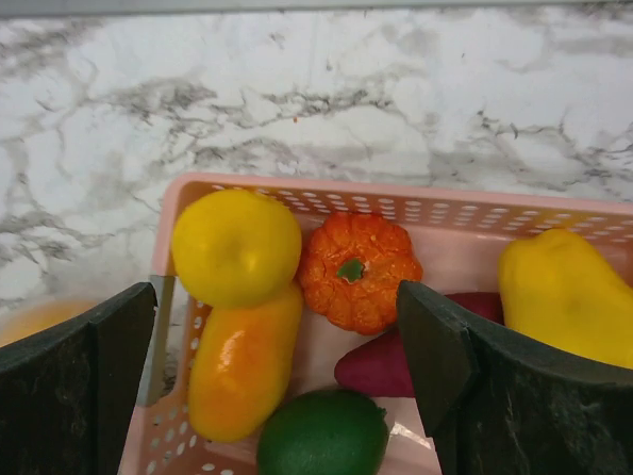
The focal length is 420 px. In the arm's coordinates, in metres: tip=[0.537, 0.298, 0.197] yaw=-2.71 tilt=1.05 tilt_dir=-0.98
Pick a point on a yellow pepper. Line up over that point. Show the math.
Yellow pepper: at (567, 300)
Going straight down, the gripper lands at: (328, 294)
Gap right in the picture ≈ 0.128 m
Gap up in the picture ≈ -0.005 m
Picture right, in the arm's axes = (cos(yaw), sin(yaw)) = (cos(-2.71), sin(-2.71)) = (-0.908, -0.418)
Picture up, in the arm's axes = (-sin(yaw), cos(yaw)) = (0.418, -0.908)
Move = gap right · picture right + gap up · picture up = 0.128 · (-0.908, -0.418) + (-0.005) · (0.418, -0.908) = (-0.118, -0.049) m
Goal = tip + move = (0.537, 0.298) + (-0.118, -0.049) = (0.419, 0.249) m
Distance to move = √((-0.118)² + (-0.049)²) = 0.128 m
Lined up before moving (within 0.02 m)? 0.128 ≥ 0.02, so no
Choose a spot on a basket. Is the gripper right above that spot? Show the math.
Basket: at (461, 230)
Going straight down, the gripper lands at: (328, 294)
Gap right in the picture ≈ 0.085 m
Gap up in the picture ≈ 0.043 m
Picture right, in the arm's axes = (cos(yaw), sin(yaw)) = (cos(-2.71), sin(-2.71)) = (-0.908, -0.418)
Picture up, in the arm's axes = (-sin(yaw), cos(yaw)) = (0.418, -0.908)
Move = gap right · picture right + gap up · picture up = 0.085 · (-0.908, -0.418) + 0.043 · (0.418, -0.908) = (-0.059, -0.075) m
Goal = tip + move = (0.537, 0.298) + (-0.059, -0.075) = (0.478, 0.223) m
Distance to move = √((-0.059)² + (-0.075)²) = 0.095 m
Lined up (within 0.02 m)? 0.095 ≥ 0.02, so no
